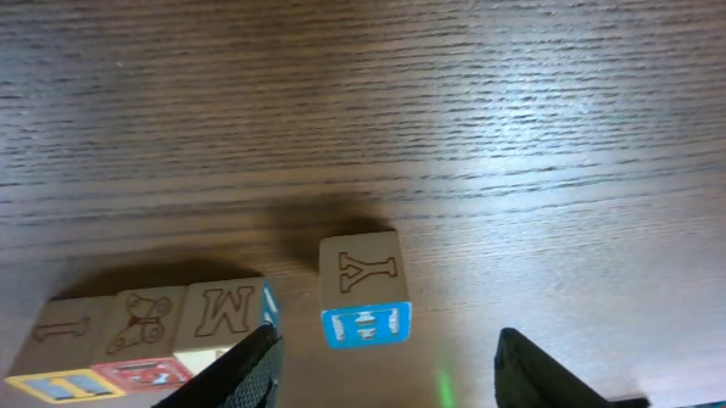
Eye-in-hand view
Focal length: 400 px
An arrow in the image starts at the yellow block at <66, 386> and ends at the pale block at <367, 306>. Ignoring vertical movement, which way does it point, right or left? Answer: Right
Rotating the picture 90 degrees counterclockwise, which would sit farther right, the yellow block at <66, 386> or the pale block at <367, 306>? Answer: The yellow block
To move the view from the pale block at <367, 306> over to the yellow block at <66, 386>, should the camera pan right or left? Answer: Left
Sweeping a ruler's edge top-to-bottom across the picture, which object does it meet first, the yellow block at <66, 386> or the pale block at <367, 306>? Answer: The pale block
